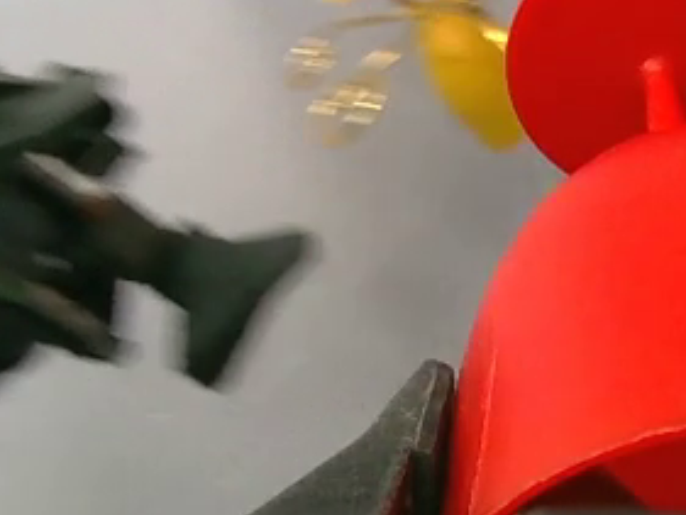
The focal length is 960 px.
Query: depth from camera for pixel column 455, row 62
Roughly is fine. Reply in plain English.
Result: 0.69 metres.
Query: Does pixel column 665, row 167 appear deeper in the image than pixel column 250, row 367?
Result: no
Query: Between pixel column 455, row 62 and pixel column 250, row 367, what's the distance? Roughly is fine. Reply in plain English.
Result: roughly 0.32 metres
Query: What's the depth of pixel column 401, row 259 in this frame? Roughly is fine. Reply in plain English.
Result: Its depth is about 0.89 metres.
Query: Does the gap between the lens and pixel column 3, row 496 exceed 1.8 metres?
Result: no
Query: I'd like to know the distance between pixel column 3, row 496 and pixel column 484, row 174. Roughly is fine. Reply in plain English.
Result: Approximately 0.49 metres.
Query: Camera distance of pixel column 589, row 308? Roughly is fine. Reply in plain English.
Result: Its depth is about 0.11 metres.
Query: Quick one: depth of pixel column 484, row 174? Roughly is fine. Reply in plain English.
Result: Looks like 0.92 metres.
